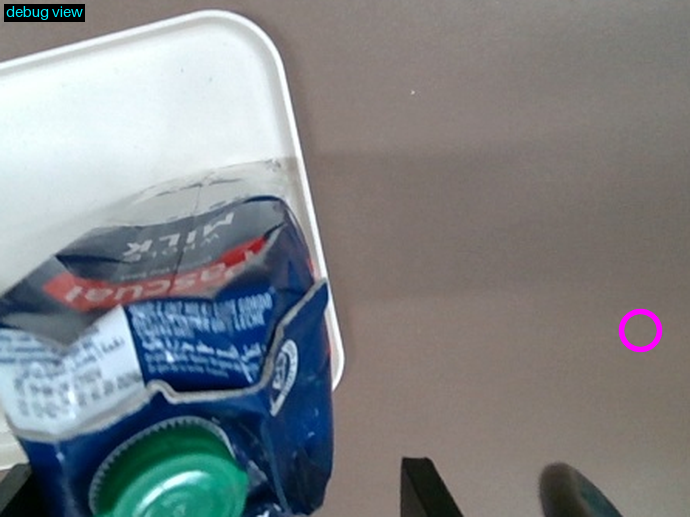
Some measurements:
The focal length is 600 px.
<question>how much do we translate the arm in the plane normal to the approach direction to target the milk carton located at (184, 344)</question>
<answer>left: 6 millimetres and up: 45 millimetres</answer>
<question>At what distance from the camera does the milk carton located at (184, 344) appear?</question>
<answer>around 124 millimetres</answer>
